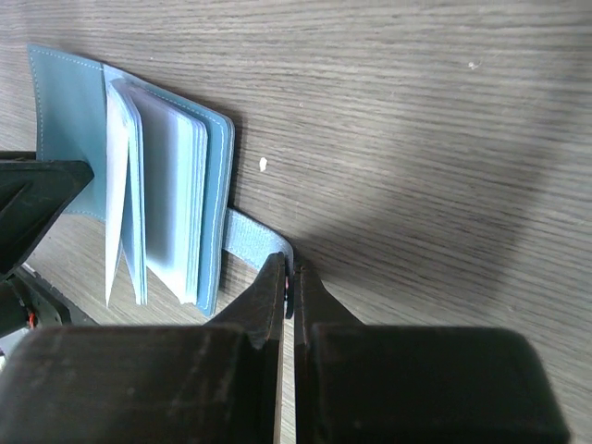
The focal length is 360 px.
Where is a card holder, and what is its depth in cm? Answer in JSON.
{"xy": [178, 240], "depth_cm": 16.9}
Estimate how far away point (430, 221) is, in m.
0.11
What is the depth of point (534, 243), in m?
0.10
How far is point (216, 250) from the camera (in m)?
0.17
